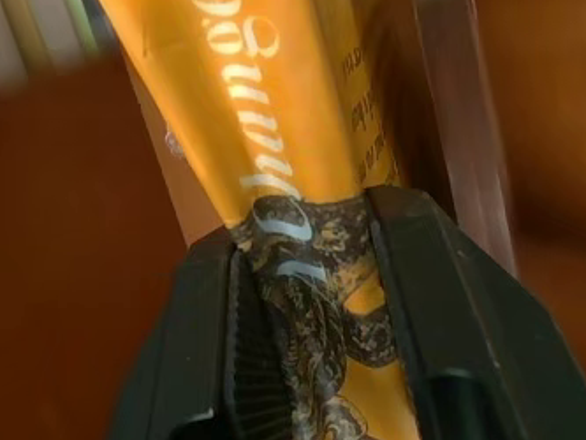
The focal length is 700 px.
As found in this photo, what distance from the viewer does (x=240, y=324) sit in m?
0.075

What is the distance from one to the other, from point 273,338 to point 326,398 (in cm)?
1.2

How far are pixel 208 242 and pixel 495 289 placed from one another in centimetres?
3.6

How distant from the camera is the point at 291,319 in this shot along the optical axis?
88 mm

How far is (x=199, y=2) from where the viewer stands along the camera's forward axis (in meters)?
0.070

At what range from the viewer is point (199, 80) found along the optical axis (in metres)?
0.073

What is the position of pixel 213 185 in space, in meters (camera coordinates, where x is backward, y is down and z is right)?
(-0.080, -0.004, -0.009)

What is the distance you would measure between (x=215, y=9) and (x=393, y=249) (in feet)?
0.105

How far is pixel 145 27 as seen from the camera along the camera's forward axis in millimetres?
70

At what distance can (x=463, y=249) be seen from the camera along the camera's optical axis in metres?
0.076

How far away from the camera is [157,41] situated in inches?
2.78

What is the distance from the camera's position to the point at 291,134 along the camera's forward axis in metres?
0.077

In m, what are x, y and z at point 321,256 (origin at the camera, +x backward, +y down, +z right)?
(-0.083, 0.004, 0.003)

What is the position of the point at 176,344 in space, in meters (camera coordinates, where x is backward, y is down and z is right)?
(-0.073, 0.013, -0.012)

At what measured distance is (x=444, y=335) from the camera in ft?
0.224

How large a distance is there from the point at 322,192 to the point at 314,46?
0.67 inches
